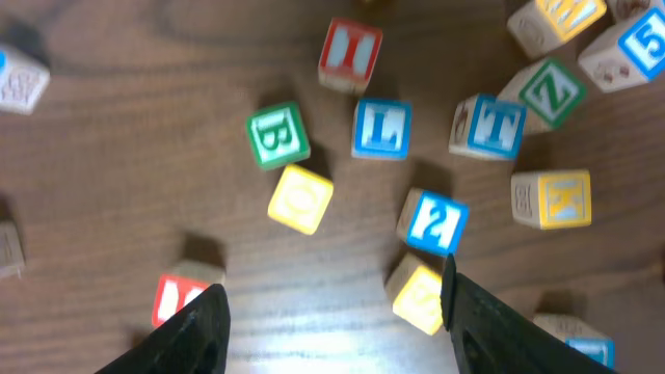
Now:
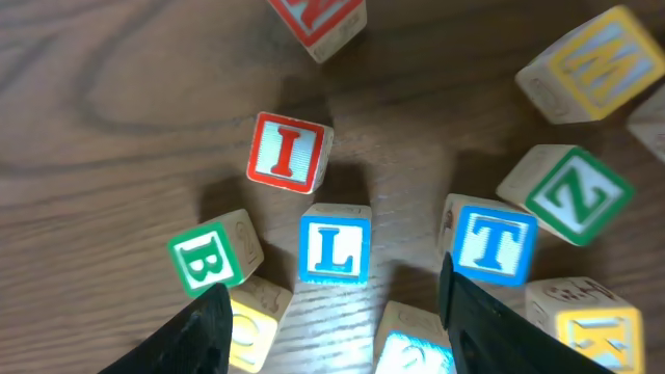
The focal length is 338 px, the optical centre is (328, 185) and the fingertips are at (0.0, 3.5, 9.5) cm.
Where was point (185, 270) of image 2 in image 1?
[259, 144]
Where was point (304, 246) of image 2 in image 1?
[359, 127]
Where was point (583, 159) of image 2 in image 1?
[556, 66]
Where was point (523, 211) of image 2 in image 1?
[517, 104]
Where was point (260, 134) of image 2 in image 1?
[332, 36]
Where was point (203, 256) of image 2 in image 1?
[275, 130]
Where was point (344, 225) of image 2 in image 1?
[391, 111]
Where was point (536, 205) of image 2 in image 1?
[526, 98]
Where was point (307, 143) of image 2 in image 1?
[367, 46]
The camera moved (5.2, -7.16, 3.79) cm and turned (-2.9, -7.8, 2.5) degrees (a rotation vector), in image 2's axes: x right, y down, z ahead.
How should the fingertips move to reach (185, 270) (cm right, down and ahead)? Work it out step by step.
In image 1: (259, 144)
Lens distortion: small
With the camera's turn undone = (259, 144) rotated by (2.9, 7.8, -2.5) degrees = (304, 129)
Parallax in y = 129 - 270 = -141 px
Pixels from centre = 129 - 185 = -56 px
Depth = (focal length * move down - pixels from centre * move ahead) / parallax = (338 * (-7.16) - (-56) * 3.79) / (-141) = (-2420.08 - (-212.24)) / (-141) = -2207.84 / (-141) = 15.7 cm
Right of the camera = (x - centre x) * depth / focal length = (185 - 328) * 15.7 / 338 = -6.6 cm
Down from the camera = (y - centre y) * depth / focal length = (270 - 185) * 15.7 / 338 = 3.9 cm
From the fingertips = (right, down, depth) - fingertips = (-6.6, 3.9, 15.7) - (0.0, 3.5, 9.5) = (-6.6, 0.4, 6.2) cm
Between the fingers? no
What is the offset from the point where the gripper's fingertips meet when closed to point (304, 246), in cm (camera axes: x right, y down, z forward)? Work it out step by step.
In image 1: (359, 127)
Lens distortion: small
With the camera's turn undone = (359, 127) rotated by (2.9, 7.8, -2.5) degrees = (404, 105)
Parallax in y = 105 - 246 = -141 px
Pixels from centre = 105 - 185 = -80 px
Depth = (focal length * move down - pixels from centre * move ahead) / parallax = (338 * (-7.16) - (-80) * 3.79) / (-141) = (-2420.08 - (-303.2)) / (-141) = -2116.88 / (-141) = 15.0 cm
Right of the camera = (x - centre x) * depth / focal length = (304 - 328) * 15.0 / 338 = -1.1 cm
Down from the camera = (y - centre y) * depth / focal length = (246 - 185) * 15.0 / 338 = 2.7 cm
From the fingertips = (right, down, depth) - fingertips = (-1.1, 2.7, 15.0) - (0.0, 3.5, 9.5) = (-1.1, -0.8, 5.5) cm
Between the fingers? no
